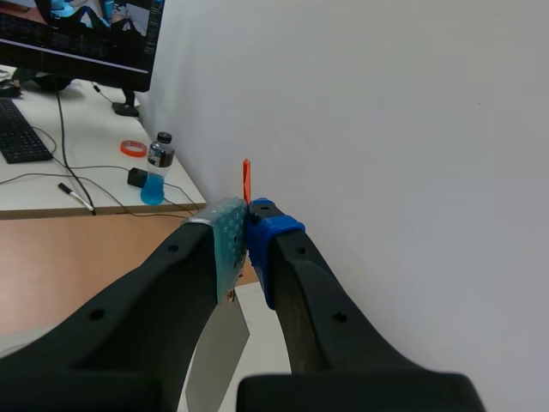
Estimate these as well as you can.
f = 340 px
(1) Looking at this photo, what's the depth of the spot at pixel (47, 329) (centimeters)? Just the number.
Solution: 41.2
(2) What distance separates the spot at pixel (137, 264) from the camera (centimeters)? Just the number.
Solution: 82.4
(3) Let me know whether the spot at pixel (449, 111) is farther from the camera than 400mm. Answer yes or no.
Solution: Yes.
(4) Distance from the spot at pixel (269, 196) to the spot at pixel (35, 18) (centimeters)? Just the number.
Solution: 91.2
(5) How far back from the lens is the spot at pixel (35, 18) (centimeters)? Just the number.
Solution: 101.4
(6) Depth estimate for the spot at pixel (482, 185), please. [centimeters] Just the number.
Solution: 51.1
